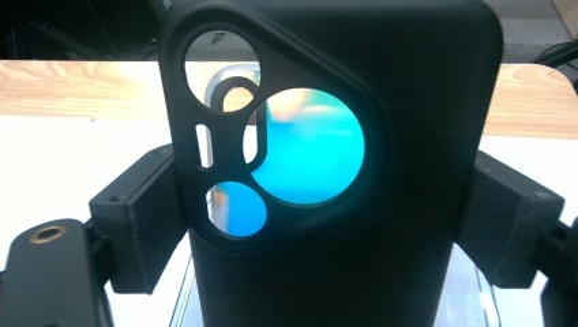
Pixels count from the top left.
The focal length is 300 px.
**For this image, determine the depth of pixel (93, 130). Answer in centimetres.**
24.8 cm

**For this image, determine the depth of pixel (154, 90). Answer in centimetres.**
30.1 cm

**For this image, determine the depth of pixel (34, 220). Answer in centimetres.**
20.5 cm

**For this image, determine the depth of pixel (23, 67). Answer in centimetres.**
34.7 cm

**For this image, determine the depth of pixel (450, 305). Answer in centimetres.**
14.9 cm

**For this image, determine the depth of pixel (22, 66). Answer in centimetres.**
34.9 cm

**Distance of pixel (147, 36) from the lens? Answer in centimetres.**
132.9 cm

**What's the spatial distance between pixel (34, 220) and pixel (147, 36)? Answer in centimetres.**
136.1 cm

